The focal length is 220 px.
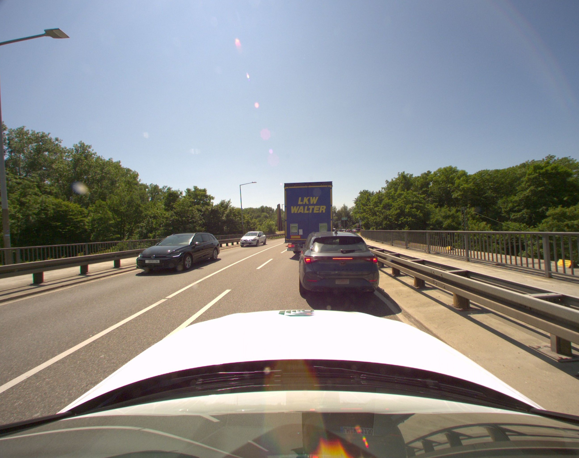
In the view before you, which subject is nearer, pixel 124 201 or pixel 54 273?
pixel 54 273

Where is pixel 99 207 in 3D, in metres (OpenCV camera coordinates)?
(-31.27, -3.17, 34.89)

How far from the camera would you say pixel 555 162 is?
174 ft

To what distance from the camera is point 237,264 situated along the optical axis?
963 cm

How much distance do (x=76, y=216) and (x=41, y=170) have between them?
19.7 m

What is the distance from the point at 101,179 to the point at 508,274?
71.4 m

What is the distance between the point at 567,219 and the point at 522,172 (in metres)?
25.5

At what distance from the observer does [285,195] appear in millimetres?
11797

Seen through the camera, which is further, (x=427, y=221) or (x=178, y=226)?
(x=427, y=221)

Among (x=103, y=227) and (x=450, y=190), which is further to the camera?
(x=450, y=190)

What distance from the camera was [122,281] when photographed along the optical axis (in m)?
6.84

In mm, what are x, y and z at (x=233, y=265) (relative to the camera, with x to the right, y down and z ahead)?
(-2560, 1604, 9311)

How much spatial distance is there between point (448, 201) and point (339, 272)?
73.2m

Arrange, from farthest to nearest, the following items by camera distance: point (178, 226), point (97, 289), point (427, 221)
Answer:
point (427, 221), point (178, 226), point (97, 289)

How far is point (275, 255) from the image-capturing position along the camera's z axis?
13.2m

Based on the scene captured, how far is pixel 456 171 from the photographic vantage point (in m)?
57.3

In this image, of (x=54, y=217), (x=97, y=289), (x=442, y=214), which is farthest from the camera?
(x=442, y=214)

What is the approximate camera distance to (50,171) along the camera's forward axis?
4179 cm

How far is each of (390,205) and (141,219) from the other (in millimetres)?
51332

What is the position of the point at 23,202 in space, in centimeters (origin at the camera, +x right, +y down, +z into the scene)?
(-4165, -380, 3337)

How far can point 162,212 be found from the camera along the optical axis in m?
29.4

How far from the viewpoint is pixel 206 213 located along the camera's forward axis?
3269 centimetres

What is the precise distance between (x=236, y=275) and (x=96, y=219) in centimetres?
3891
